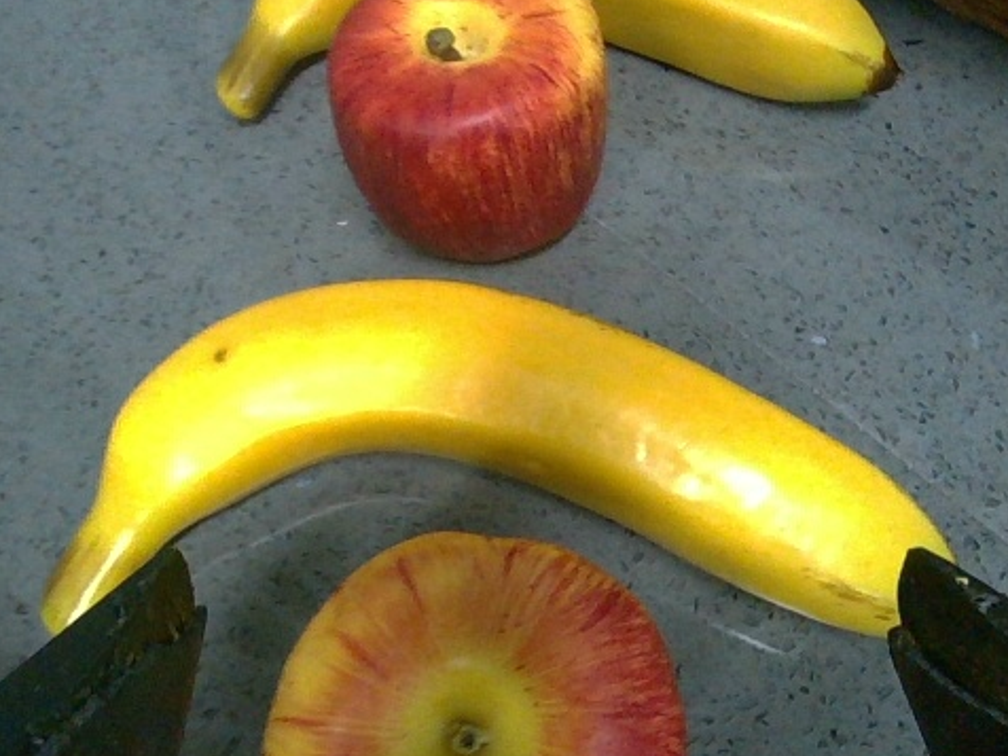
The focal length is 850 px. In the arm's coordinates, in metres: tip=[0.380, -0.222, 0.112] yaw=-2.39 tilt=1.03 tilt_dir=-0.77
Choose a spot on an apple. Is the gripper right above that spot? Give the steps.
Apple: pixel (475, 723)
Where the gripper would land: (522, 626)
Offset right in the picture ≈ -0.007 m
Offset up in the picture ≈ -0.014 m
Picture right, in the arm's axes = (cos(yaw), sin(yaw)) = (cos(-2.39), sin(-2.39)) = (-0.731, -0.683)
Picture up, in the arm's axes = (-sin(yaw), cos(yaw)) = (0.683, -0.731)
Move = offset right · picture right + offset up · picture up = -0.007 · (-0.731, -0.683) + (-0.014) · (0.683, -0.731) = (-0.004, 0.015) m
Goal = tip + move = (0.380, -0.222) + (-0.004, 0.015) = (0.376, -0.207) m
Length of the move = √((-0.004)² + 0.015²) = 0.016 m
Lined up (within 0.02 m)? 0.016 < 0.02, so yes
